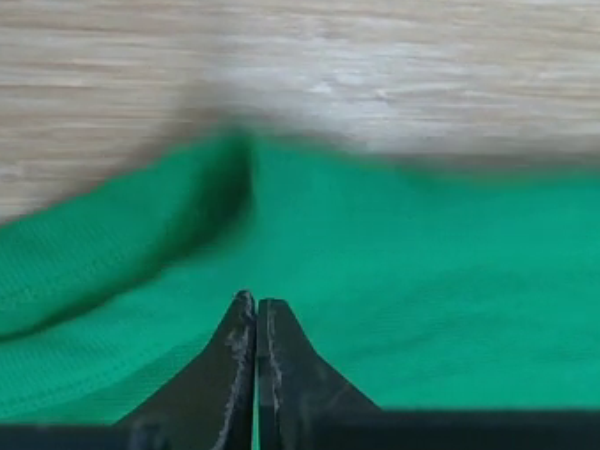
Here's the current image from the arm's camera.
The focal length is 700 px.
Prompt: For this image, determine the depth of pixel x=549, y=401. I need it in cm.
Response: Pixel x=549, y=401 sits about 25.4 cm away.

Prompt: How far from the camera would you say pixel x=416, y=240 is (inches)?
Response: Approximately 8.4 in.

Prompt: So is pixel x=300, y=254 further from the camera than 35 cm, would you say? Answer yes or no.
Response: No.

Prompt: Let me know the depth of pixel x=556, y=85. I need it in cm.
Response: It's about 22.2 cm away.

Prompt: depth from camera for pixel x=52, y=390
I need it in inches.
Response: 7.5 in from the camera.

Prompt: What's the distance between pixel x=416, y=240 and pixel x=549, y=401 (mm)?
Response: The distance is about 90 mm.

